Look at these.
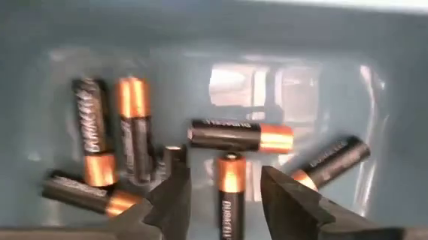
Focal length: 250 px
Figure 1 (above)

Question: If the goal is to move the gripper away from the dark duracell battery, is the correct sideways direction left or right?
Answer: left

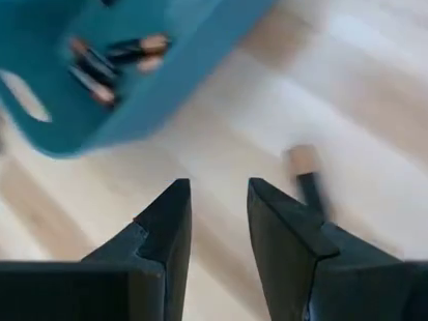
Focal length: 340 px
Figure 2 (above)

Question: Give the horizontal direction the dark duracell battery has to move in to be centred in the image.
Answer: right

